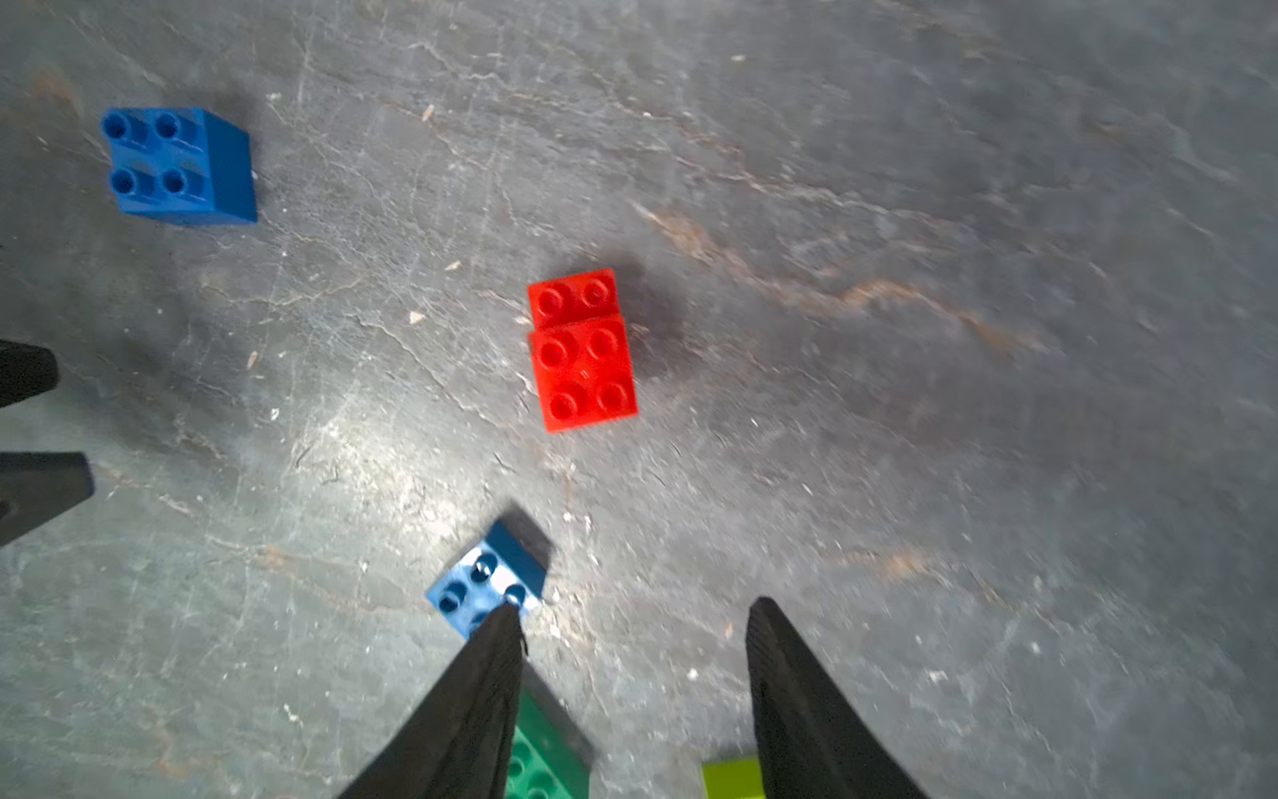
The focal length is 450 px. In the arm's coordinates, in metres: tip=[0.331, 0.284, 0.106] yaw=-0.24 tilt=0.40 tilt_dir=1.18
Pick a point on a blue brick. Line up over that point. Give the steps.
Blue brick: at (484, 581)
Spot straight below the gripper: (617, 500)
Error right in the image ≈ -0.051 m
Error up in the image ≈ -0.023 m
Image right, in the arm's axes = (cos(yaw), sin(yaw)) = (cos(-0.24), sin(-0.24)) = (0.971, -0.238)
Image up, in the arm's axes = (-sin(yaw), cos(yaw)) = (0.238, 0.971)
Move = error right · image right + error up · image up = -0.051 · (0.971, -0.238) + (-0.023) · (0.238, 0.971) = (-0.055, -0.010) m
New position = tip + move = (0.331, 0.284) + (-0.055, -0.010) = (0.276, 0.274) m
Distance to move = √((-0.055)² + (-0.010)²) = 0.056 m
Lined up before moving (within 0.02 m)? 0.056 ≥ 0.02, so no
